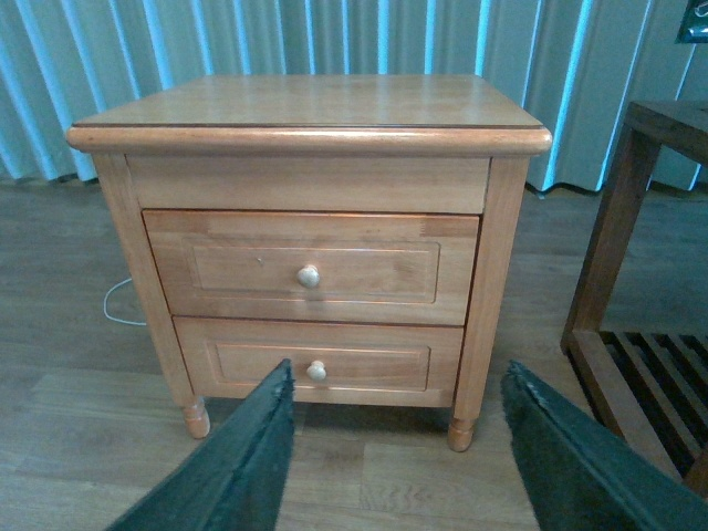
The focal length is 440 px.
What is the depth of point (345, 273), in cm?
50.1
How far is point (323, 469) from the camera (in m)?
0.651
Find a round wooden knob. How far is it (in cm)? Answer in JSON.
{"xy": [315, 371], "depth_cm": 57.0}
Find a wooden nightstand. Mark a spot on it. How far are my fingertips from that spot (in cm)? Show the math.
Where the fingertips would meet: pixel (389, 369), depth ≈ 10.0 cm
Wooden nightstand: pixel (321, 221), depth ≈ 46.9 cm
Ahead = object depth - fingertip depth = 46.9 - 10.0 = 36.9 cm
Right of the fingertips ≈ -4.3 cm
Down from the fingertips ≈ -7.4 cm
Straight-line distance = √(ahead² + right² + down²) = √(36.9² + (-4.3)² + (-7.4)²) = 37.9 cm
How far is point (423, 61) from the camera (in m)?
1.455
